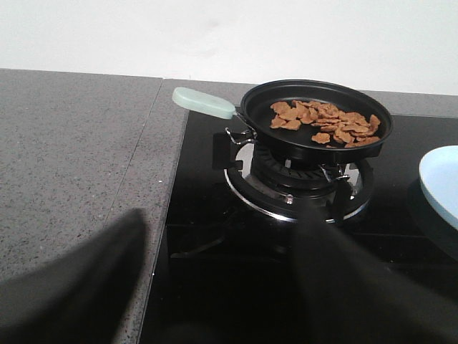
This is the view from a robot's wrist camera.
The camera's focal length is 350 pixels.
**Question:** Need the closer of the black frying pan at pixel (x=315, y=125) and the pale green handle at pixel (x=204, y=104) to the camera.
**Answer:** The pale green handle

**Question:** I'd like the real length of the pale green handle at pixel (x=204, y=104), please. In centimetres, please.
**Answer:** Approximately 6.4 centimetres

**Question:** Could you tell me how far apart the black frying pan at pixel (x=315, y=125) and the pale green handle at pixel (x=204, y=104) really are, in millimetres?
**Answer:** Approximately 138 millimetres

